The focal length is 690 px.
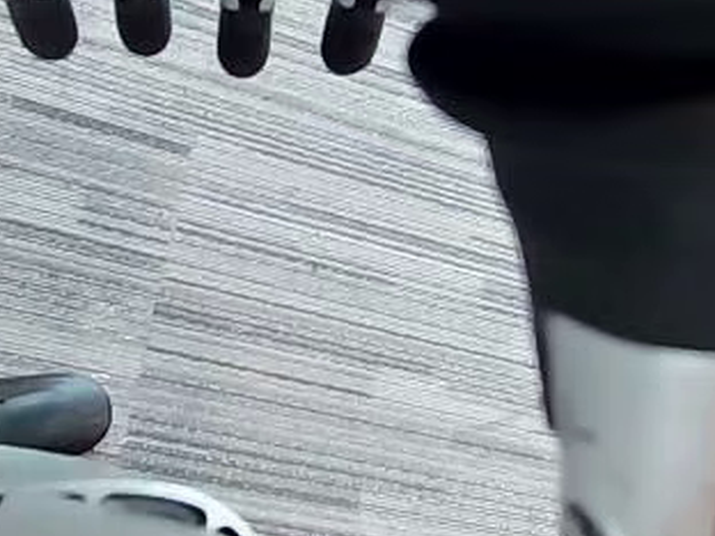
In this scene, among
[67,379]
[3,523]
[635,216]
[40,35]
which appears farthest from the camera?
[67,379]

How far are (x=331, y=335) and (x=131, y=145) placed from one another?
0.816 feet

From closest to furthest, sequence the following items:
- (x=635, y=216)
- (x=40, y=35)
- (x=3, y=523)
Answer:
(x=635, y=216)
(x=3, y=523)
(x=40, y=35)

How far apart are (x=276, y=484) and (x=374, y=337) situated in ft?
0.510

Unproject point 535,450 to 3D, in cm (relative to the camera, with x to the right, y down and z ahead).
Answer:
(16.2, 16.8, 72.0)

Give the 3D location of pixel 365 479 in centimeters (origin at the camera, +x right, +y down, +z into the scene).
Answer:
(0.3, 18.4, 64.7)

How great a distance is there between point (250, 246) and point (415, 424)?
0.732 feet

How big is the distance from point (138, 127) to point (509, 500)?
1.591ft

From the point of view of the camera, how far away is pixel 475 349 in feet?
2.315

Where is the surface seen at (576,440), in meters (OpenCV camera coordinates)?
(0.019, 0.015, 0.069)

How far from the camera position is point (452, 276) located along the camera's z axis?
702 millimetres

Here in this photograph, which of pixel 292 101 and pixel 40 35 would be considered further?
pixel 292 101

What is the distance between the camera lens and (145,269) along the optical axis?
578 millimetres

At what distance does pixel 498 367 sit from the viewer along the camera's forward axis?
0.714m

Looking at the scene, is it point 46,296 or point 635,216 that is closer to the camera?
point 635,216

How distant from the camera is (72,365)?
54.8cm

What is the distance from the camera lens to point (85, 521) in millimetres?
91

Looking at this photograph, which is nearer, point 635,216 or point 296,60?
point 635,216

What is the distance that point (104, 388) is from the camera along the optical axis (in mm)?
555

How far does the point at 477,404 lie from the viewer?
70.2 cm

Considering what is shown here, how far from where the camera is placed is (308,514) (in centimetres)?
62.2

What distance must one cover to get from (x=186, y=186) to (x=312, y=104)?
15.1cm
